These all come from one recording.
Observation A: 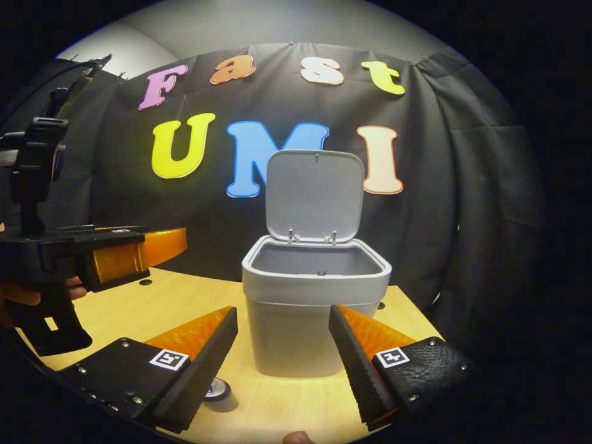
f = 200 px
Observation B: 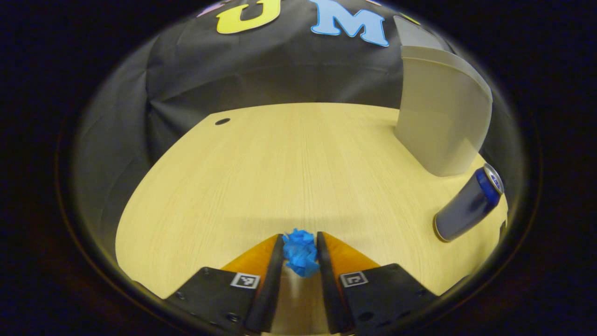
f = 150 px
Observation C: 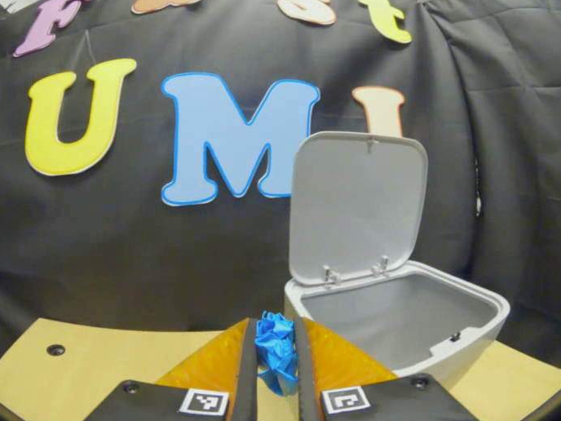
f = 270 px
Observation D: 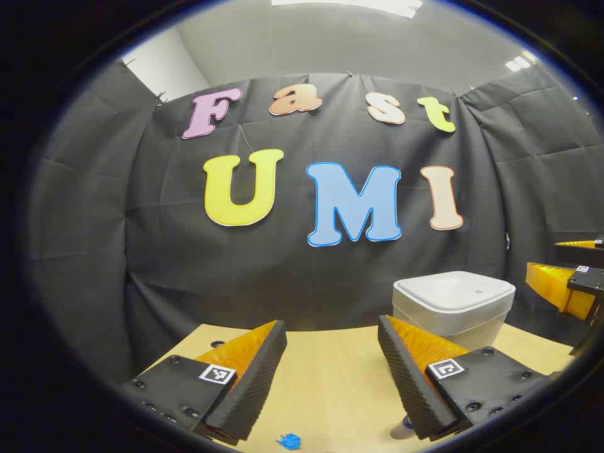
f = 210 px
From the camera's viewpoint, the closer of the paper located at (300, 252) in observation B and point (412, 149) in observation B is the paper located at (300, 252) in observation B.
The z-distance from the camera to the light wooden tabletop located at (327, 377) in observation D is 39 cm.
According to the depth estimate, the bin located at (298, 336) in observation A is 24 cm from the camera.
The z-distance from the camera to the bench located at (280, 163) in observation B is 26 cm.
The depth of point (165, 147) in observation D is 82 cm.
